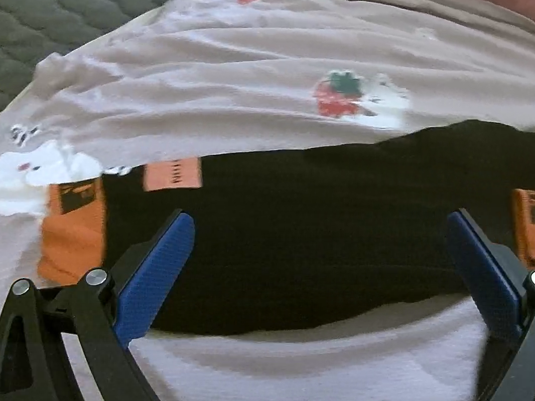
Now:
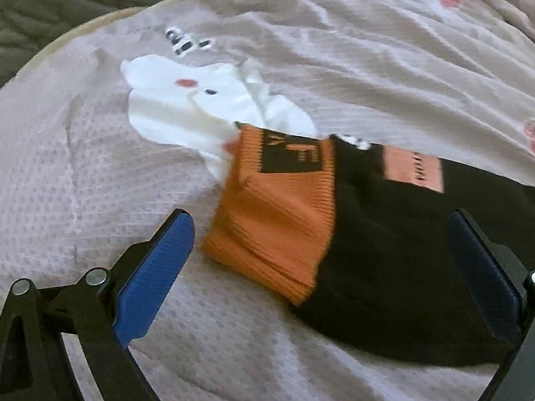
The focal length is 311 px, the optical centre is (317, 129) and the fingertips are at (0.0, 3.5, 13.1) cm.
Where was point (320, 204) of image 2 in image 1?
[96, 224]
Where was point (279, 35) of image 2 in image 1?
[79, 102]
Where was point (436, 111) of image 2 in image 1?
[202, 115]
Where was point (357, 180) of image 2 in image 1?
[119, 199]
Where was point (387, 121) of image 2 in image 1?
[161, 140]
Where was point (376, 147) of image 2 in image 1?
[139, 168]
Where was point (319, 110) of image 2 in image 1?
[107, 152]
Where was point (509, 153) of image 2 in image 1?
[288, 124]
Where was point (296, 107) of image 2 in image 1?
[89, 157]
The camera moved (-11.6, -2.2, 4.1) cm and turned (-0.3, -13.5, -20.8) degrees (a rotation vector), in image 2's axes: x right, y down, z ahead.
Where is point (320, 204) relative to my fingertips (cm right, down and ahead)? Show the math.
Same point in image 1: (96, 224)
Lens distortion: too large to triangulate
Estimated depth ≈ 14.2 cm
Right of the camera = (x − centre x) × depth ÷ focal length = (320 − 317) × 14.2 ÷ 311 = 0.1 cm
Down from the camera = (y − centre y) × depth ÷ focal length = (204 − 129) × 14.2 ÷ 311 = 3.4 cm
From the fingertips = (right, down, depth) − fingertips = (0.1, 3.4, 14.2) − (0.0, 3.5, 13.1) = (0.1, -0.1, 1.1) cm
Between the fingers? maybe
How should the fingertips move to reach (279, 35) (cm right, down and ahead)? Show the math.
Same point in image 1: (79, 102)
Lens distortion: too large to triangulate
Estimated depth ≈ 23.9 cm
Right of the camera ≈ -3.1 cm
Down from the camera ≈ -7.5 cm
From the fingertips = (right, down, depth) − fingertips = (-3.1, -7.5, 23.9) − (0.0, 3.5, 13.1) = (-3.1, -11.0, 10.8) cm
Between the fingers? no
